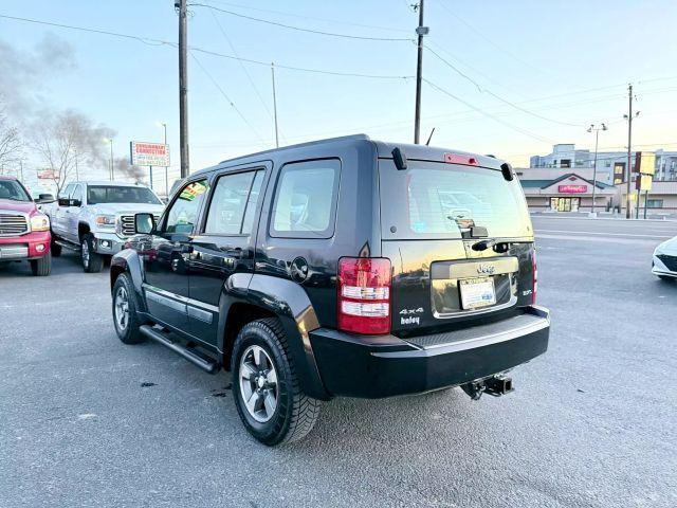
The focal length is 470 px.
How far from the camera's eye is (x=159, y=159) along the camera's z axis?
82.2 ft

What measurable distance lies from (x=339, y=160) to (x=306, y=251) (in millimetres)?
561

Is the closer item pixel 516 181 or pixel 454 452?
pixel 454 452

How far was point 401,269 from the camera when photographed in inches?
99.9

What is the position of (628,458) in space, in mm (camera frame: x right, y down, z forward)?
(1781, 1256, 2881)

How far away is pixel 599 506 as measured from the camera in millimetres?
2414

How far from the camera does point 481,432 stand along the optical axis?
10.5 feet

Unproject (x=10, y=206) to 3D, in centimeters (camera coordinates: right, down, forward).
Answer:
(-612, -88, 875)

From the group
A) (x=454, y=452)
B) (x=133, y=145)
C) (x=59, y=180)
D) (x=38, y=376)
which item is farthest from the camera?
(x=59, y=180)

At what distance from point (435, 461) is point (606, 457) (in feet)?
3.51

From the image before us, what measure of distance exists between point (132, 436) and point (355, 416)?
152 cm

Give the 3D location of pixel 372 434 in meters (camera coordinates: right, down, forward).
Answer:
(0.23, 1.22, 3.17)

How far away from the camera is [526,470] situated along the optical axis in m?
2.75

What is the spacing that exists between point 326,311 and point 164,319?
2.36 metres

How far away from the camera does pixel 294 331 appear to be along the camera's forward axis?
2.72m

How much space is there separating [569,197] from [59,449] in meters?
81.5

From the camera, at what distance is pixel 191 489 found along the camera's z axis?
2.54m

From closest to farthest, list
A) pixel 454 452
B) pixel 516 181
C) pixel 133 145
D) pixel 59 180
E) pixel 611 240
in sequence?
pixel 454 452
pixel 516 181
pixel 611 240
pixel 133 145
pixel 59 180

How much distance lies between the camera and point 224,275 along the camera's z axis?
3383 mm

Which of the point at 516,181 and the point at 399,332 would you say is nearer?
the point at 399,332

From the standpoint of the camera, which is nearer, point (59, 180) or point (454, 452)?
point (454, 452)

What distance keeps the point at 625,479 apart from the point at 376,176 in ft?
7.28

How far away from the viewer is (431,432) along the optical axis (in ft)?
10.5
